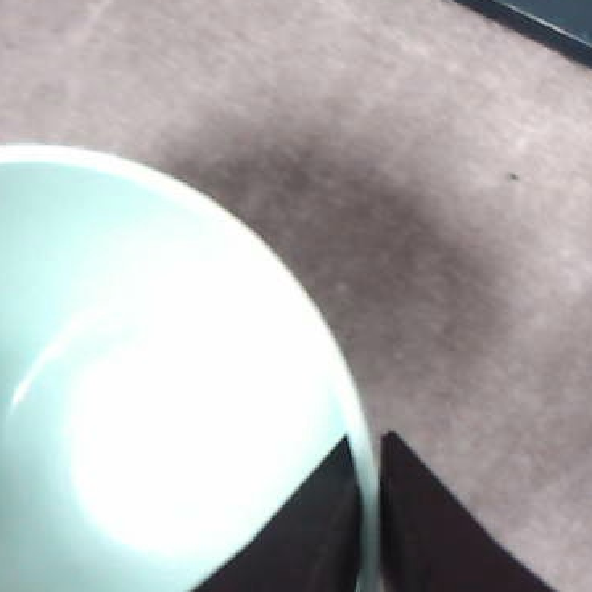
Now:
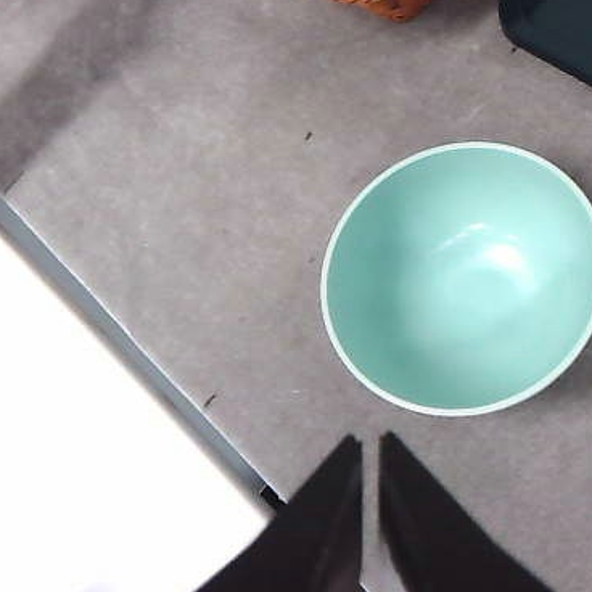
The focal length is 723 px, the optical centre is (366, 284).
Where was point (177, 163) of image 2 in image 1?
out of view
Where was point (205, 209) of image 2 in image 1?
out of view
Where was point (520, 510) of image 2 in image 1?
out of view
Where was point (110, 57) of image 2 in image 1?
out of view
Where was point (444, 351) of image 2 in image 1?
[101, 564]
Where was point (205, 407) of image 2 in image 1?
out of view
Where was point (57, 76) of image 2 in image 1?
out of view
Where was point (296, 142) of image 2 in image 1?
out of view
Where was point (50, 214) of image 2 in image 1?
out of view
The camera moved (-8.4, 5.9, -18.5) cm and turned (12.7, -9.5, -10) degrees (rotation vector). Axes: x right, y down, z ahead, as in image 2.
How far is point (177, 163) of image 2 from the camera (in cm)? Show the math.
Match in image 1: out of view, so can't triangulate
Depth by eye ~ 44.0 cm
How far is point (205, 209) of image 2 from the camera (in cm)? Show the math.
Match in image 1: out of view, so can't triangulate
Depth by eye ~ 42.2 cm
